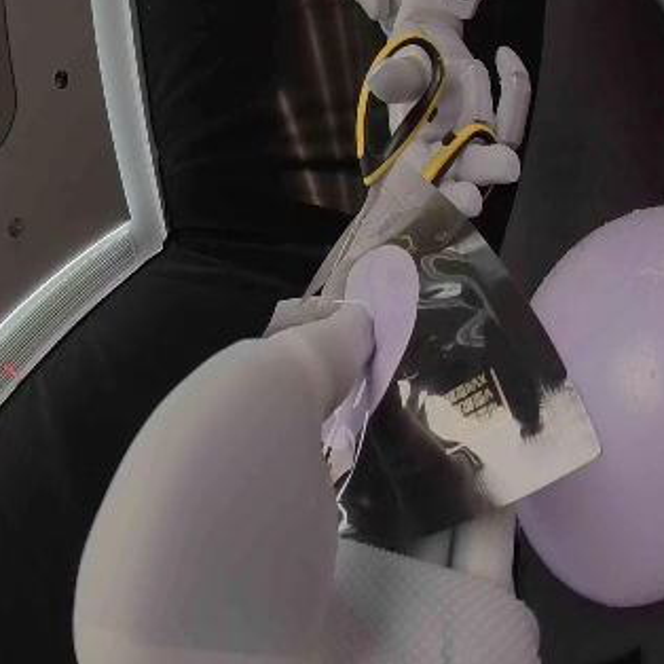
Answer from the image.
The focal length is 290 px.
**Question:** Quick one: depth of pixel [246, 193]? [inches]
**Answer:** 51.3

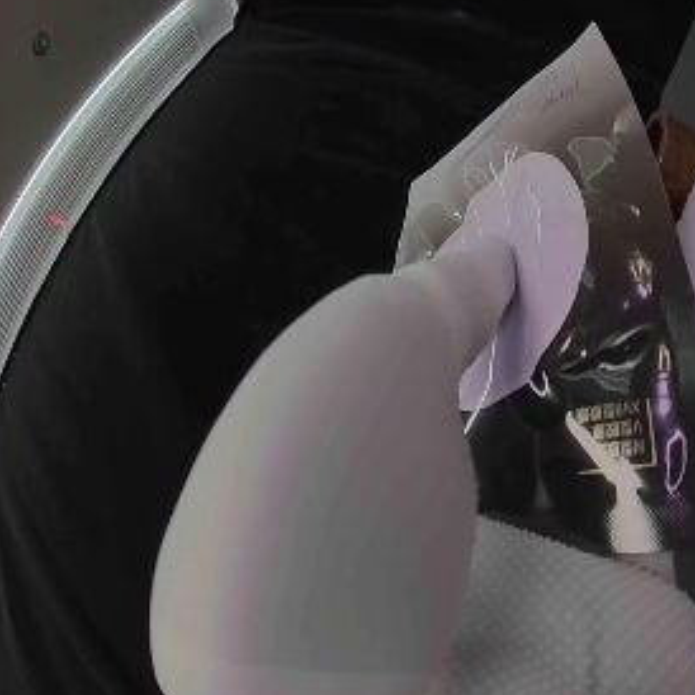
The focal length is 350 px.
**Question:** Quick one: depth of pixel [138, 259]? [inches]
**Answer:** 37.2

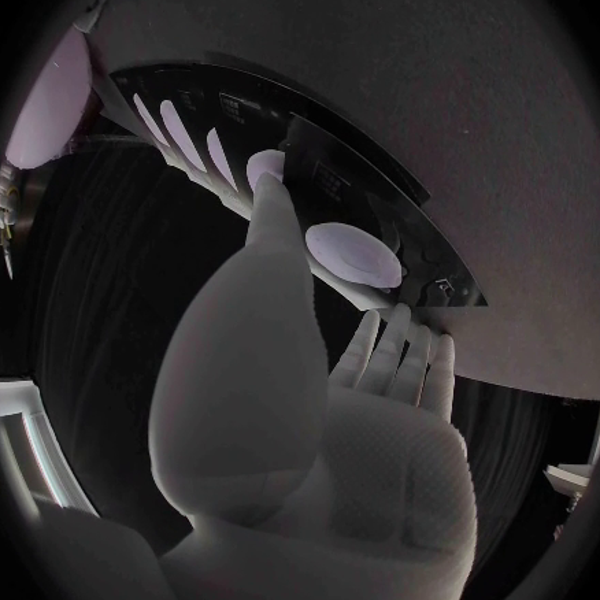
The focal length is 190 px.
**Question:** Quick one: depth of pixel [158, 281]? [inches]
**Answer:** 21.9

